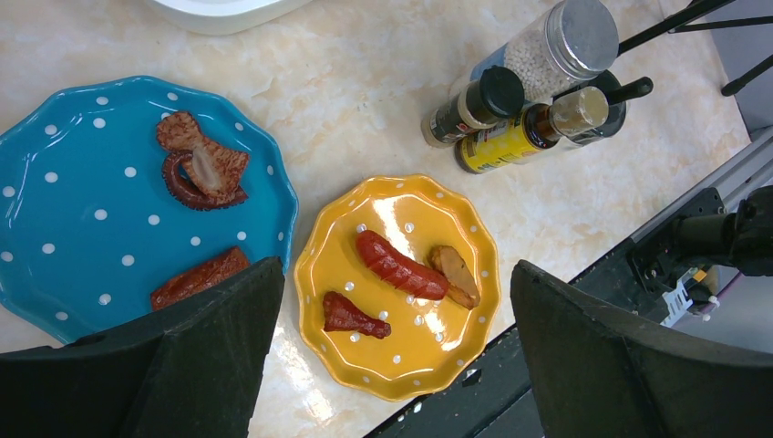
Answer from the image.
If the left half of the photo were blacked out, could you still see the jar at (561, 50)? yes
To back off from the jar, should the gripper head right or left in the camera's view? left
Cropping away the half of the image without the blue plate at (100, 236), which half would be kept, right or left? left
